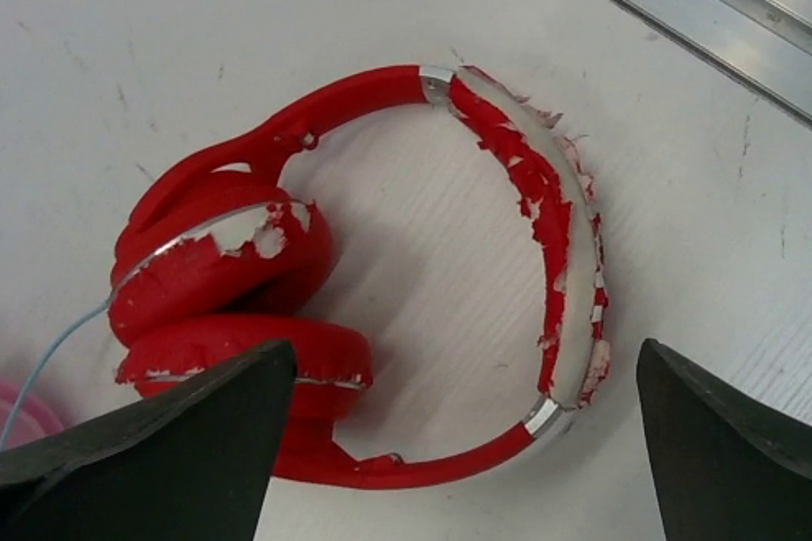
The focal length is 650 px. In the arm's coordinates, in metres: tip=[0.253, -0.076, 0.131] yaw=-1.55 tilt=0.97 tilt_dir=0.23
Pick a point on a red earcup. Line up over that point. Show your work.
Red earcup: at (332, 352)
Where the gripper would land: (542, 345)
Offset right in the image ≈ -0.071 m
Offset up in the image ≈ -0.003 m
Image right, in the arm's axes = (cos(yaw), sin(yaw)) = (cos(-1.55), sin(-1.55)) = (0.021, -1.000)
Image up, in the arm's axes = (-sin(yaw), cos(yaw)) = (1.000, 0.021)
Move = offset right × image right + offset up × image up = -0.071 × (0.021, -1.000) + (-0.003) × (1.000, 0.021) = (-0.004, 0.071) m
Target = tip + move = (0.253, -0.076) + (-0.004, 0.071) = (0.249, -0.005) m
Distance to move = √((-0.004)² + 0.071²) = 0.071 m
Lined up before the move (within 0.02 m)? 0.071 ≥ 0.02, so no
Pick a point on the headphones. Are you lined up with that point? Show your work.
Headphones: at (222, 254)
Where the gripper would land: (542, 345)
Offset right in the image ≈ -0.101 m
Offset up in the image ≈ 0.031 m
Image right, in the arm's axes = (cos(yaw), sin(yaw)) = (cos(-1.55), sin(-1.55)) = (0.021, -1.000)
Image up, in the arm's axes = (-sin(yaw), cos(yaw)) = (1.000, 0.021)
Move = offset right × image right + offset up × image up = -0.101 × (0.021, -1.000) + 0.031 × (1.000, 0.021) = (0.029, 0.102) m
Target = tip + move = (0.253, -0.076) + (0.029, 0.102) = (0.282, 0.026) m
Distance to move = √(0.029² + 0.102²) = 0.106 m
Lined up (within 0.02 m)? 0.106 ≥ 0.02, so no
